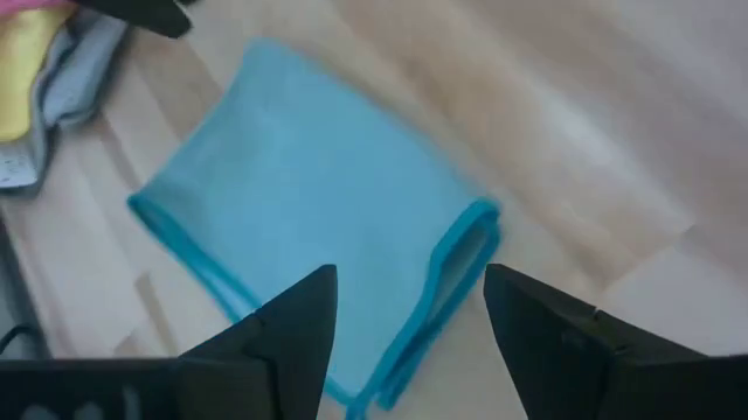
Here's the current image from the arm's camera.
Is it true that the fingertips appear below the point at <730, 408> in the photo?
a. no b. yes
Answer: a
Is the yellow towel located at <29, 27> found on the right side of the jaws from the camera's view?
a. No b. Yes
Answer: a
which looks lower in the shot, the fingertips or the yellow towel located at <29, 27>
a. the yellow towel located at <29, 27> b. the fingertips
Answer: b
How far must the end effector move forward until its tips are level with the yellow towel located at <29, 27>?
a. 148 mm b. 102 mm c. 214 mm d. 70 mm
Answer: c
